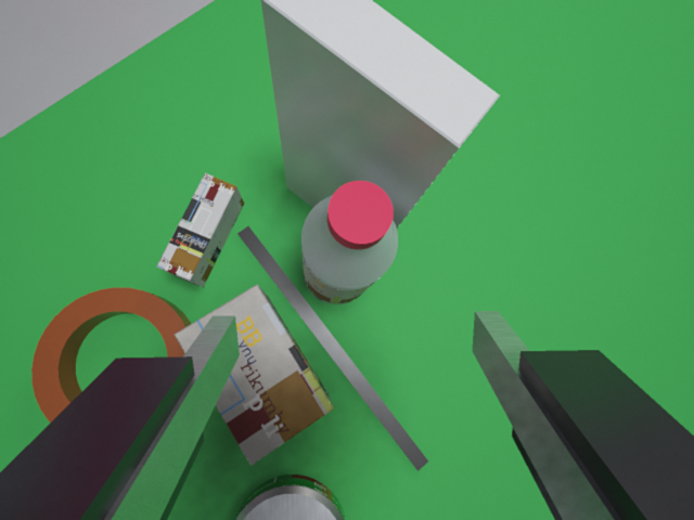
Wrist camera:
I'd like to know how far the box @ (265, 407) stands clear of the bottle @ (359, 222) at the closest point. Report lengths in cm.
3

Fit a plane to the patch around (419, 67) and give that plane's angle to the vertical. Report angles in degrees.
90

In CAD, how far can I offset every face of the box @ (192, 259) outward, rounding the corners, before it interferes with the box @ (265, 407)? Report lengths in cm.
3

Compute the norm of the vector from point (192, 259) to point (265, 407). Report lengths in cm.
12

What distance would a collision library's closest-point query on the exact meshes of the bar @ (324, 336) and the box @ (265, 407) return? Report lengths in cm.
1

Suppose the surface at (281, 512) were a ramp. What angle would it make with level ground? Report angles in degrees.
0

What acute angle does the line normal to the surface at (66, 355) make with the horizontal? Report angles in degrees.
1

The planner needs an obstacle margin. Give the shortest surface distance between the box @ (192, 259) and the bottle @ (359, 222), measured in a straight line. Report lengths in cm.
7

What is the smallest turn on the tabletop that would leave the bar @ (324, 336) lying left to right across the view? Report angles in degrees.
52

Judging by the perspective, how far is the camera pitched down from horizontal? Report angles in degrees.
78

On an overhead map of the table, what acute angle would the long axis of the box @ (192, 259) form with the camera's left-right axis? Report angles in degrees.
68

